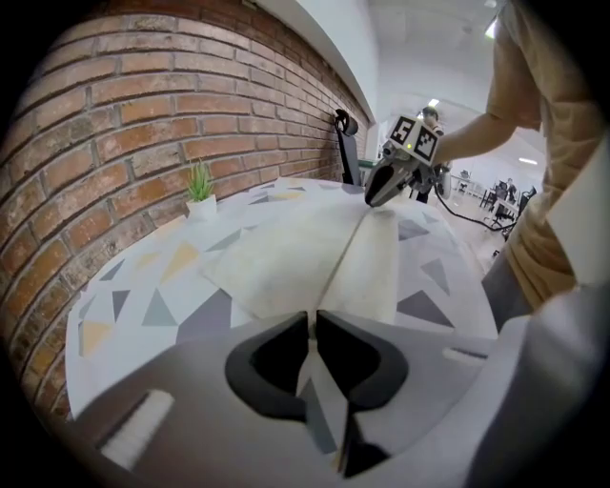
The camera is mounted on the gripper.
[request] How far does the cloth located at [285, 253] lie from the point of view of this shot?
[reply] 19.7 cm.
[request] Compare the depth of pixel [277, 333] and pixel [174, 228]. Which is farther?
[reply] Pixel [174, 228].
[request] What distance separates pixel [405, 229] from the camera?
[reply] 25.2 cm.
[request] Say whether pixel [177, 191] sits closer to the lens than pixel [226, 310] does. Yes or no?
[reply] No.
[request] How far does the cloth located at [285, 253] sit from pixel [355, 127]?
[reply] 119.3 cm.
